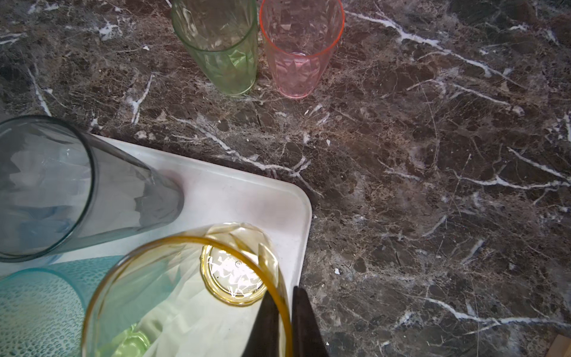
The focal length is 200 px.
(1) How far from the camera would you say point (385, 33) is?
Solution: about 11.7 in
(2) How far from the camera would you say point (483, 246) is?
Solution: about 10.2 in
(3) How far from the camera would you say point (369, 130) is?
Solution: about 10.9 in
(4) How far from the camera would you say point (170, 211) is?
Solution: about 9.0 in
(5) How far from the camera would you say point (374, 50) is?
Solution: about 11.6 in
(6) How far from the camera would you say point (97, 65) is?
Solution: about 11.2 in
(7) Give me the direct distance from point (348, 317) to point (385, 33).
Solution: about 14.7 in
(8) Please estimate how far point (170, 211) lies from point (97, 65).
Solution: about 9.3 in
